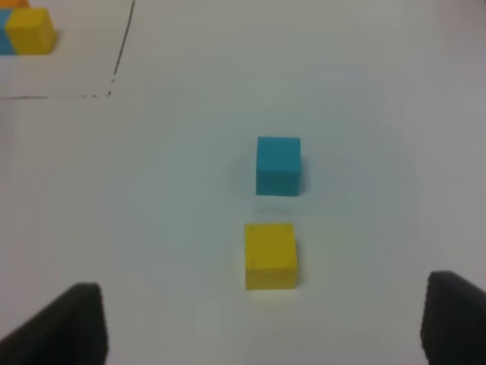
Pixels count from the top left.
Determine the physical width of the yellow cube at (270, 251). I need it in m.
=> 0.040
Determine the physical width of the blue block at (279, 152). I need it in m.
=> 0.039
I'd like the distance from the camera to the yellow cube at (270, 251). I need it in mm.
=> 360
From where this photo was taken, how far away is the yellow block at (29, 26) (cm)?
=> 54.8
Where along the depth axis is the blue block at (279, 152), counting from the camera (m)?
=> 0.418
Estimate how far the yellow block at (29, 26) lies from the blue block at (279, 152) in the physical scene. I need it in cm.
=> 35.1
